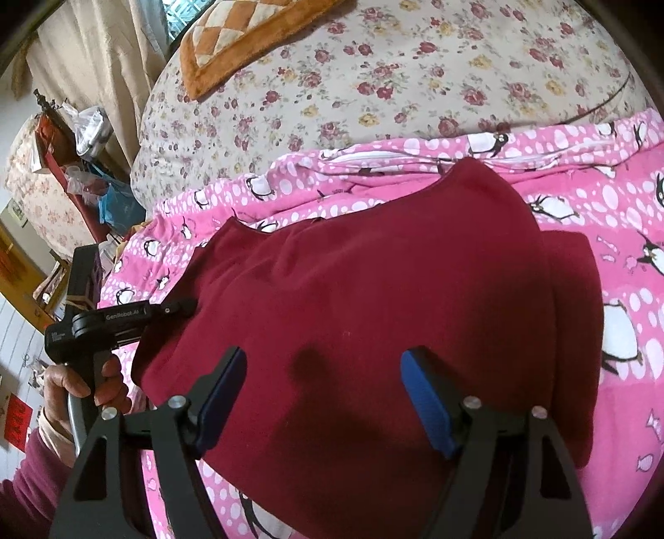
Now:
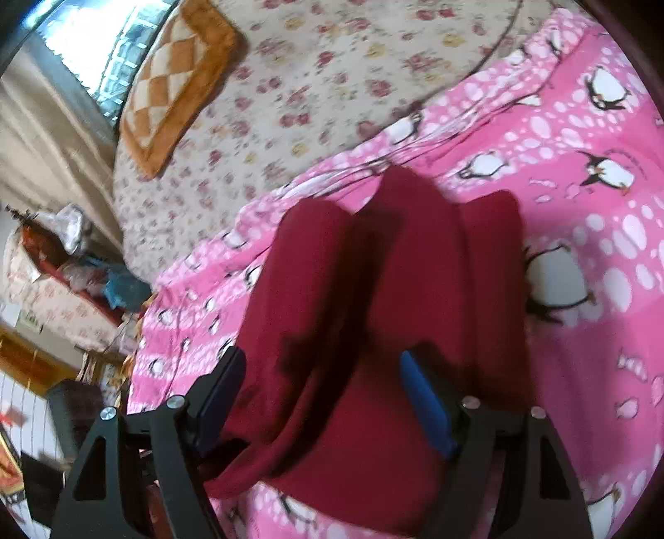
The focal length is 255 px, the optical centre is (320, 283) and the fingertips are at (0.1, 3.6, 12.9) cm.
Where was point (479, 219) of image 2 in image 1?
[558, 250]
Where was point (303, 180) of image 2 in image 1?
[364, 149]
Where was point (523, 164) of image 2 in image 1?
[591, 221]
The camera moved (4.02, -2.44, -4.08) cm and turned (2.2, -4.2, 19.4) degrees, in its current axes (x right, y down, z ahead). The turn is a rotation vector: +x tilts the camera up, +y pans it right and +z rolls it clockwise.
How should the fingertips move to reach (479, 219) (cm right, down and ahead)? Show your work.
Match in image 1: (558, 250)
Lens distortion: too large to triangulate
Depth ≈ 13.7 cm
Right of the camera ≈ 10.2 cm
Down from the camera ≈ -4.1 cm
From the fingertips = (right, down, depth) - fingertips = (10.2, -4.1, 13.7) - (0.1, 3.6, 12.9) = (10.1, -7.7, 0.8) cm
Would the fingertips close on that exact spot? no
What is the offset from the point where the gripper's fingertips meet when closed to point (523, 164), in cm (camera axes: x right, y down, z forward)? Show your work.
Match in image 1: (591, 221)
Lens distortion: too large to triangulate
Depth ≈ 14.4 cm
Right of the camera ≈ 16.9 cm
Down from the camera ≈ -10.0 cm
From the fingertips = (right, down, depth) - fingertips = (16.9, -10.0, 14.4) - (0.1, 3.6, 12.9) = (16.8, -13.6, 1.5) cm
Would the fingertips close on that exact spot? no
